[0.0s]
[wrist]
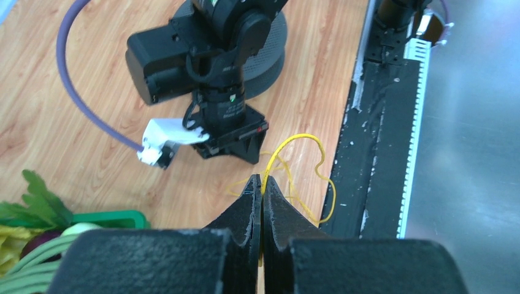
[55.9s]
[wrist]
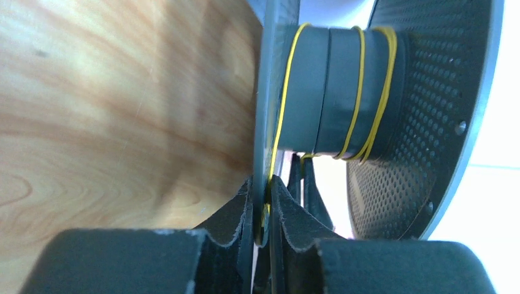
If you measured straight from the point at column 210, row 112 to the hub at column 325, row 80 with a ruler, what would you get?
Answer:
2.9 inches
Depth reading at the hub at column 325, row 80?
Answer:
6.4 inches
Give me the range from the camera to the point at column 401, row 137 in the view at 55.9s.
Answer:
5.7 inches
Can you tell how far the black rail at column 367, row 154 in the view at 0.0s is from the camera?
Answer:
17.6 inches
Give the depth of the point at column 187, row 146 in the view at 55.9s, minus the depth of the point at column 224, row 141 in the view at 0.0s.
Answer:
-7.3 inches
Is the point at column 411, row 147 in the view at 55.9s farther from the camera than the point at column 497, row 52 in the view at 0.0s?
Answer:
no
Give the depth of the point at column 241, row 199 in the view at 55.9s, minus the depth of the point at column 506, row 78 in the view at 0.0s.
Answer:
-14.8 inches
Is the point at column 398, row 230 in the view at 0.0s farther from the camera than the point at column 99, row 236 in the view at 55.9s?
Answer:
yes
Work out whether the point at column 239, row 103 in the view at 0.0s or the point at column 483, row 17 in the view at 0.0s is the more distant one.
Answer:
the point at column 483, row 17 in the view at 0.0s
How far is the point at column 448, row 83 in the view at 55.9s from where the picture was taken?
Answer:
4.5 inches
